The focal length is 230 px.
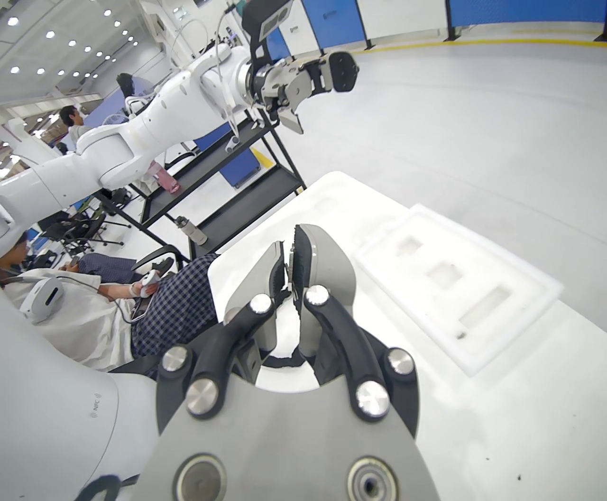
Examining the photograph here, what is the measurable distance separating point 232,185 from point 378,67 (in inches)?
94.87

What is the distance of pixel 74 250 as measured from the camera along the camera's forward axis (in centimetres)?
297.6

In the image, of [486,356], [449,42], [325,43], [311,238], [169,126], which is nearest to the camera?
[311,238]

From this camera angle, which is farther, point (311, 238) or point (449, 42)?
point (449, 42)

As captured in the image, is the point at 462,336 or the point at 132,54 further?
the point at 132,54

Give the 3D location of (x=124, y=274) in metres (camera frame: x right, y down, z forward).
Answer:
(-1.172, 0.243, 1.500)

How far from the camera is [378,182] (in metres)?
1.538

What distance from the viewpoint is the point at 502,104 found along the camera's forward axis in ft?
4.729

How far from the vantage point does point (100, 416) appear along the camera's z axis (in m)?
0.333

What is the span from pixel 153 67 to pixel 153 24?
96.5cm

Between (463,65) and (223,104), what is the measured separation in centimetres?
270.2

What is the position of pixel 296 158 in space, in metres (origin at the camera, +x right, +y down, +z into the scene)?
(-0.003, -0.817, 2.281)

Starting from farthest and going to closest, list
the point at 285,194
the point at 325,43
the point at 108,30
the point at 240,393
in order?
the point at 108,30, the point at 325,43, the point at 285,194, the point at 240,393

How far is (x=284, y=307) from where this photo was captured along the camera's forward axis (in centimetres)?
57.9

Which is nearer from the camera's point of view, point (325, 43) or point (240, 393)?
point (240, 393)

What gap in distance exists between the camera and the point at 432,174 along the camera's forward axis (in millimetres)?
1367

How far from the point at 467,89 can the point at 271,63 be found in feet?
7.136

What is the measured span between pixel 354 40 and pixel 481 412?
467.4cm

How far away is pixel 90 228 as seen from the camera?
9.831 ft

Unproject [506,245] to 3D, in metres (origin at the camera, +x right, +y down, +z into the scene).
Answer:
(0.931, 0.028, 0.935)

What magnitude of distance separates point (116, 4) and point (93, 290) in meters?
7.085

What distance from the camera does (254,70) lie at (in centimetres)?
36.5

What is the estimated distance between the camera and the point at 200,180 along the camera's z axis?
1.125 m
